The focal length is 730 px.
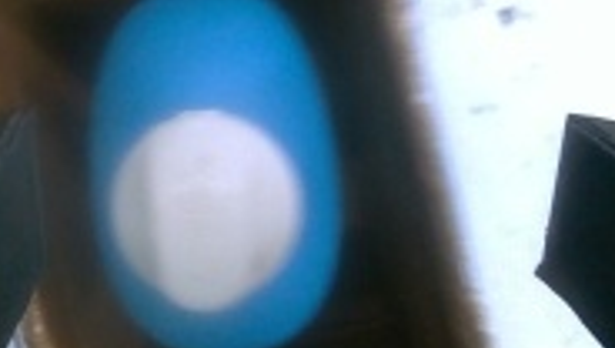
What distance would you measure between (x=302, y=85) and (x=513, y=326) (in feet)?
0.688

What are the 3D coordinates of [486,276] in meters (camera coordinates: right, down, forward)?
(0.076, 0.043, 0.326)

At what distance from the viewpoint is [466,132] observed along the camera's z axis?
32.1cm

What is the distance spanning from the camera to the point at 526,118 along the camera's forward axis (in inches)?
12.69

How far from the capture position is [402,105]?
0.161m

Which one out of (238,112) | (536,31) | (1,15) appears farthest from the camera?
(536,31)

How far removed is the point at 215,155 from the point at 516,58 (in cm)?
22.0

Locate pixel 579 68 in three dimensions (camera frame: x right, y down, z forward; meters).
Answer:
(0.115, -0.046, 0.323)

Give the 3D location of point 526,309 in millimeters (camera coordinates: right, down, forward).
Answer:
(93, 58, 328)

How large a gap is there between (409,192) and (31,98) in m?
0.099

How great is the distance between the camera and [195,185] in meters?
0.133

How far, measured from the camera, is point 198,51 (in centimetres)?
14.9

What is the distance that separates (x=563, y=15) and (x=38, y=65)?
0.227 m

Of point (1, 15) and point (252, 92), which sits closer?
point (252, 92)

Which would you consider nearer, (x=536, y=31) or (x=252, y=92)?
(x=252, y=92)

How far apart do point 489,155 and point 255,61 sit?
19.3 centimetres

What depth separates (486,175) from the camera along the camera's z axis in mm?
323

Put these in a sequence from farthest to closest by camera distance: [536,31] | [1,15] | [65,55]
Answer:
[536,31]
[65,55]
[1,15]

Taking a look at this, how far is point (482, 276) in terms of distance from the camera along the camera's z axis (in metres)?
0.325

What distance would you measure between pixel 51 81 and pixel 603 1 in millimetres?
238

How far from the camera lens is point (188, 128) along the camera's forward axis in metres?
0.134

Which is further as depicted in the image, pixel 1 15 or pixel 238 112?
pixel 1 15

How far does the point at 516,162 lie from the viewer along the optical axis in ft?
1.060
